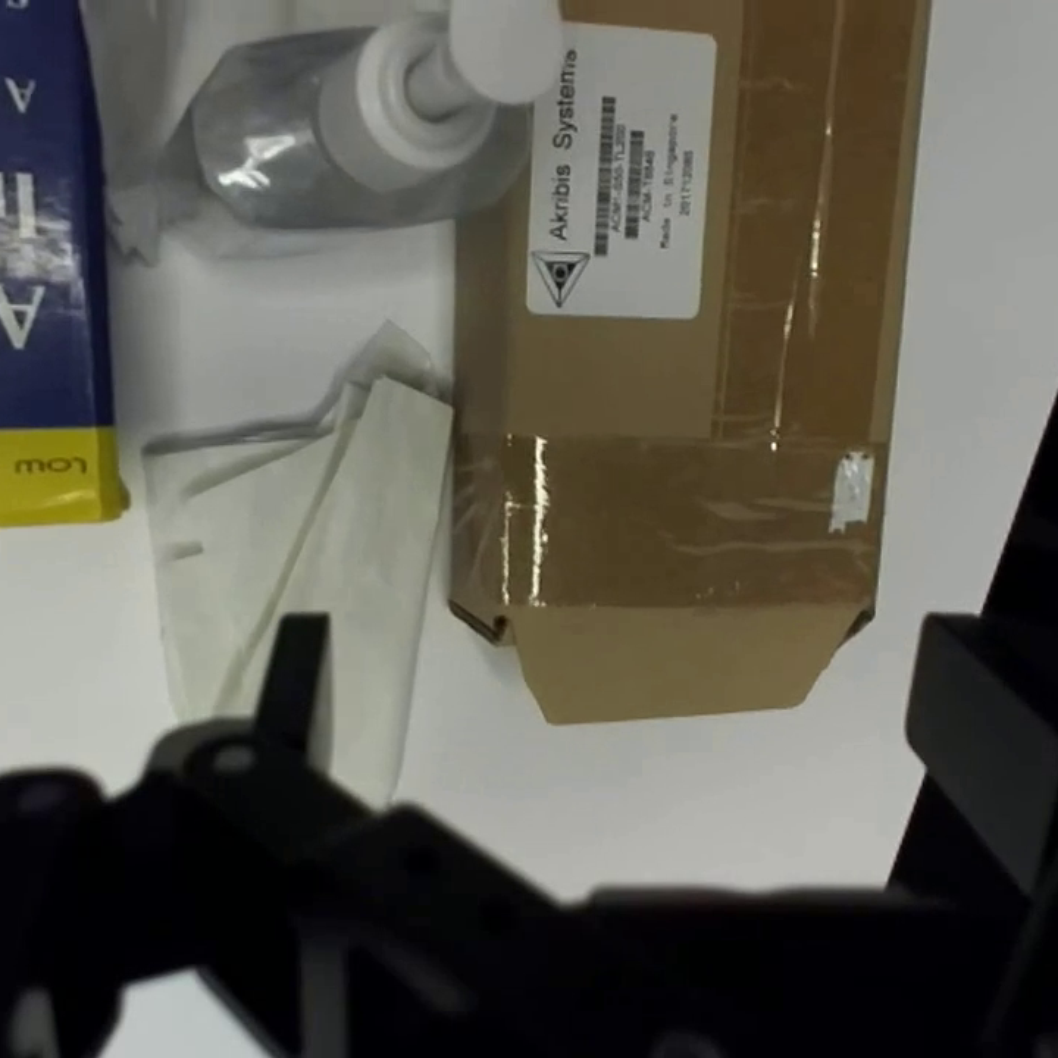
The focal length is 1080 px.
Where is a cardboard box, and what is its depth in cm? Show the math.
Position in the image: (684, 274)
Endpoints: (457, 336), (893, 375)
Size in pixels = √((893 - 457)² + (375 - 336)²) = 438 px
Physical size ≈ 13.2 cm
Depth = focal length × physical size / size in pixels = 1080 × 13.2 / 438 = 32.5 cm
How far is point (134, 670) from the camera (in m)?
0.325
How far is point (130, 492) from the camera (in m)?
0.314
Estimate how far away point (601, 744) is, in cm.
39.0
